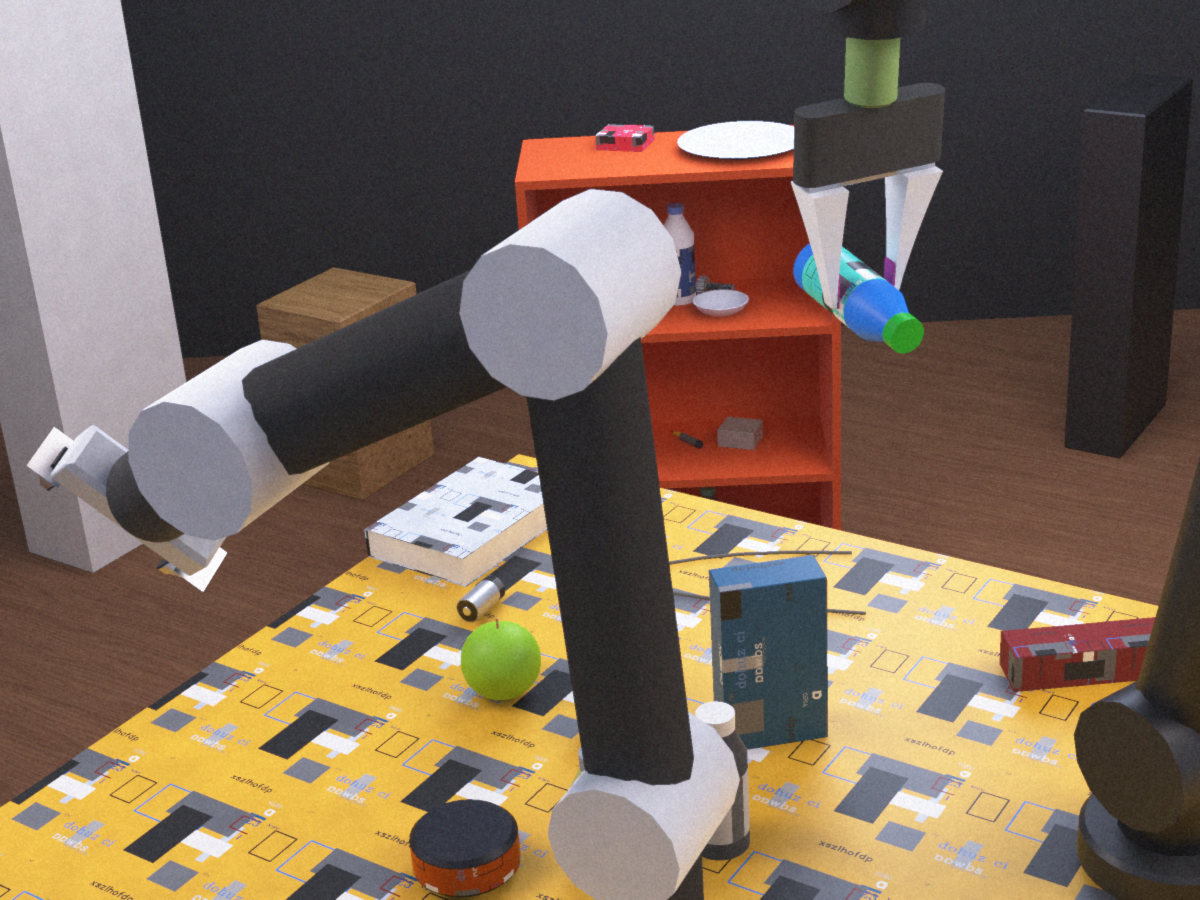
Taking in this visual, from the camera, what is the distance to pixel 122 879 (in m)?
1.432

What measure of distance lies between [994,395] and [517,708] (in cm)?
288.2

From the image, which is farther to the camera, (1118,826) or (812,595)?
(812,595)

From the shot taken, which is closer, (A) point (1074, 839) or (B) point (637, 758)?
(B) point (637, 758)

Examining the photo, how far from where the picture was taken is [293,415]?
105.6cm

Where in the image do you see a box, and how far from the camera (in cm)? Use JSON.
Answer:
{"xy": [771, 649], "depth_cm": 150.0}

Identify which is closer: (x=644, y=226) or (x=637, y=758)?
(x=644, y=226)

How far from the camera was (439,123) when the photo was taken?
452.3 cm

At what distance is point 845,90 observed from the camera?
138.9 cm

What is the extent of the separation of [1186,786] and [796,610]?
35.0 cm

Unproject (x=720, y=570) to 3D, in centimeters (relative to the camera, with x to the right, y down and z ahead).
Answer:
(10.0, 10.0, 150.0)

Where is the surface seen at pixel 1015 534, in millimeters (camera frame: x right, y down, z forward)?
(845, 172, 3679)

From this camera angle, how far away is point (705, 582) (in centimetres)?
179.9

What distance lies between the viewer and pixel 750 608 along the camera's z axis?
1.479 meters

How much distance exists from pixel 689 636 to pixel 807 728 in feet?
0.662

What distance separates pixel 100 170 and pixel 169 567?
247.6cm

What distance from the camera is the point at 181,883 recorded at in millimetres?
1423

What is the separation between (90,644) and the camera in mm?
3504

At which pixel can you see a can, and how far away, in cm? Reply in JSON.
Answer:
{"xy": [465, 848], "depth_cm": 138.6}
